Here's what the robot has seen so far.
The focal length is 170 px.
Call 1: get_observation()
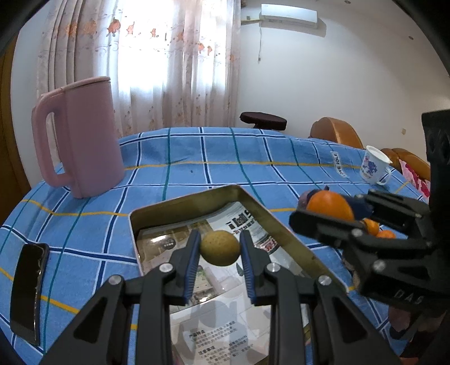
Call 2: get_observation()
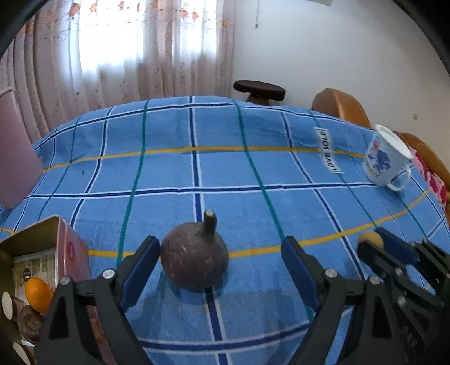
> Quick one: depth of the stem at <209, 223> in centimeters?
10.2cm
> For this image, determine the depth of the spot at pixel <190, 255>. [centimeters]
9.8cm
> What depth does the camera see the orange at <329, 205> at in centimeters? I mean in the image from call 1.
9.8cm
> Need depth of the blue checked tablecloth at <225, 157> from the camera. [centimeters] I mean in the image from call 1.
38.4cm
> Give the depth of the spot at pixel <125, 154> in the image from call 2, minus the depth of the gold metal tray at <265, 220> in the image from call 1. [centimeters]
3.1cm
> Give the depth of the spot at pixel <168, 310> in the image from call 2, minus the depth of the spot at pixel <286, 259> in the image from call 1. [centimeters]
-7.5cm
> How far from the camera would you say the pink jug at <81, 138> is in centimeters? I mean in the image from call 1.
20.8cm
